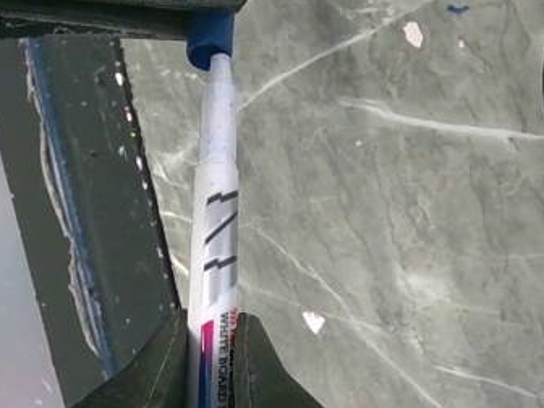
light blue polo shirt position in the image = not found
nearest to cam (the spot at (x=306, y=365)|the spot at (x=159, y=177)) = spot at (x=306, y=365)
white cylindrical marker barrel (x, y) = (x=219, y=190)
